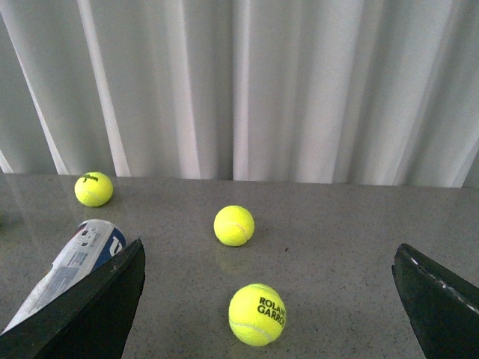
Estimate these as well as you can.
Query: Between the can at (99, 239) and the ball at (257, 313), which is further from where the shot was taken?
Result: Of the ball at (257, 313) and the can at (99, 239), the camera is farther from the can.
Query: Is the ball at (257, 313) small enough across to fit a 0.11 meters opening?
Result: Yes.
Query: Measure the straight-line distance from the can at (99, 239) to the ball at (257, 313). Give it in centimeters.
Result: The distance of the can at (99, 239) from the ball at (257, 313) is about 24.6 centimeters.
